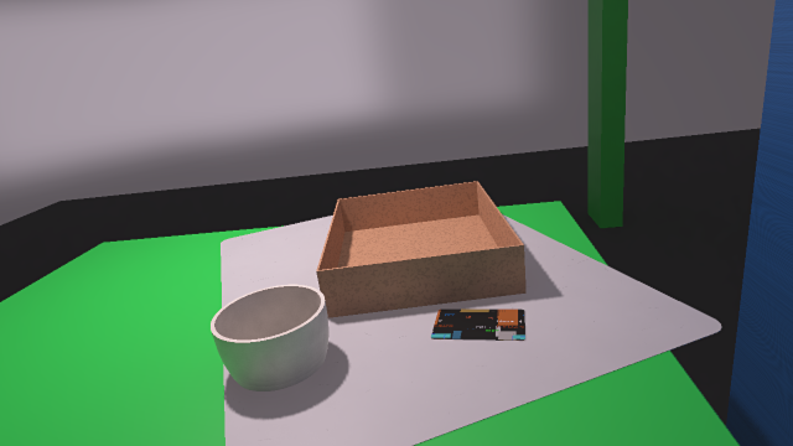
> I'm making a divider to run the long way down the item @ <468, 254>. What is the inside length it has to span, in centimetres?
25.6 centimetres
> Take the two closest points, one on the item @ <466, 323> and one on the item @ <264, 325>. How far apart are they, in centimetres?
9.5 centimetres
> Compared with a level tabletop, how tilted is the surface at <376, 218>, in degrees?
90°
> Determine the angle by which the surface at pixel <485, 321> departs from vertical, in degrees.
90°
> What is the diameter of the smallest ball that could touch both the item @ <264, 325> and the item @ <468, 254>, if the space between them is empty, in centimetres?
2.8 centimetres
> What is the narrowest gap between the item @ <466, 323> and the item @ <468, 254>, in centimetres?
1.2 centimetres
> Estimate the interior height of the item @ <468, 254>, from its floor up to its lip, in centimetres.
5.3 centimetres
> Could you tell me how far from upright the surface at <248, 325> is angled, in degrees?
8°
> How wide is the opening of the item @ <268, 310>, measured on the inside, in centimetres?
9.3 centimetres
